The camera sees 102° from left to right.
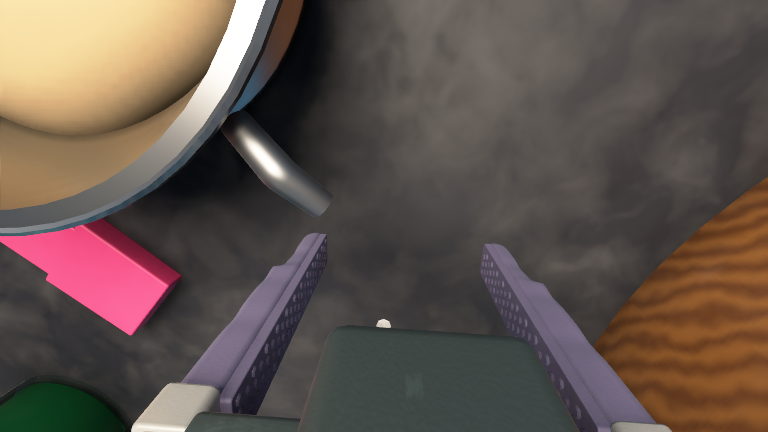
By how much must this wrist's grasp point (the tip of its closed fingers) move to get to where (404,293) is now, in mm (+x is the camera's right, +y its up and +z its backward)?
(6, -44, -91)

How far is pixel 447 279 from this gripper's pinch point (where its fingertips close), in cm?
9.8

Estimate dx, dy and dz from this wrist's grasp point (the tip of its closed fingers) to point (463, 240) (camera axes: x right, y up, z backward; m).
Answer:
(0.050, 0.001, -0.072)

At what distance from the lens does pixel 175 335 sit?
29.1cm

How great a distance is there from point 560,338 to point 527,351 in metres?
0.06

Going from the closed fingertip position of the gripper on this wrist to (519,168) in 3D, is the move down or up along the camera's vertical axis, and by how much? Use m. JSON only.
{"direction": "up", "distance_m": 0.052}

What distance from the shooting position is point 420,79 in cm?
20.4

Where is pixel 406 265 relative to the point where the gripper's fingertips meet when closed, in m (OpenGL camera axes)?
(0.007, -0.020, -0.083)

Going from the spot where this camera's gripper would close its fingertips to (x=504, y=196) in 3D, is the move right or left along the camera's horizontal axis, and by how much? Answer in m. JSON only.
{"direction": "right", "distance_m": 0.075}

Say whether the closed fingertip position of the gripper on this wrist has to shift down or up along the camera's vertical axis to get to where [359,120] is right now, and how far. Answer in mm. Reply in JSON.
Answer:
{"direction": "up", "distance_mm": 84}

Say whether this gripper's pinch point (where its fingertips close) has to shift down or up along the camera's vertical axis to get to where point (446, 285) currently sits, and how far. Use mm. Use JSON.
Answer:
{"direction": "down", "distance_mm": 36}

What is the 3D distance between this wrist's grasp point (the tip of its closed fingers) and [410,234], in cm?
7.4

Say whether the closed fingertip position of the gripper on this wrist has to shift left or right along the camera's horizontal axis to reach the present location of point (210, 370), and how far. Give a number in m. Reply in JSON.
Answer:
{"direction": "left", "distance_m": 0.053}

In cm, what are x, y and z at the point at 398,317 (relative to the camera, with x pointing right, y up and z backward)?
(1.2, -8.6, -26.7)

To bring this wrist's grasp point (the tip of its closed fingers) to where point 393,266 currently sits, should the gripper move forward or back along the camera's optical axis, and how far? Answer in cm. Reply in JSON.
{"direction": "forward", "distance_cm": 8.4}

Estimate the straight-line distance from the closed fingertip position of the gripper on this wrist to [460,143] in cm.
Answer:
9.4

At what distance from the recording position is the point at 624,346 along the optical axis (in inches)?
9.26

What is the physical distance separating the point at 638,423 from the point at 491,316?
0.650 feet

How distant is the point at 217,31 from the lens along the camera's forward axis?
0.16 meters

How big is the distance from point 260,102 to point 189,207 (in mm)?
102
